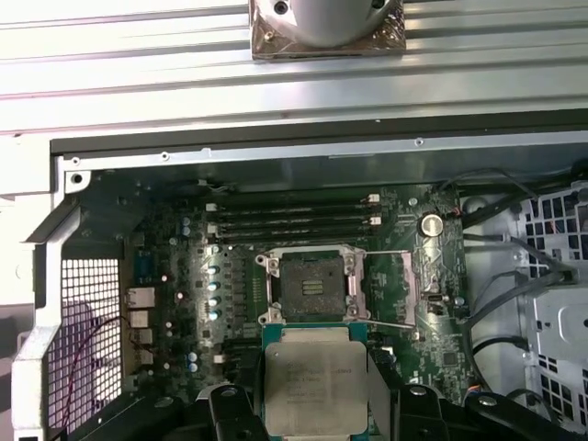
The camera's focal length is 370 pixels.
From the camera's point of view, which is nearer: the cpu cover at <387, 286> or the point at <299, 382>?
=> The point at <299, 382>.
From the camera's point of view, which is nearer: the point at <504, 128> or the point at <509, 409>?
=> The point at <509, 409>.
From the camera's point of view, which is nearer: the point at <519, 292> or the point at <111, 93>?
=> The point at <519, 292>.
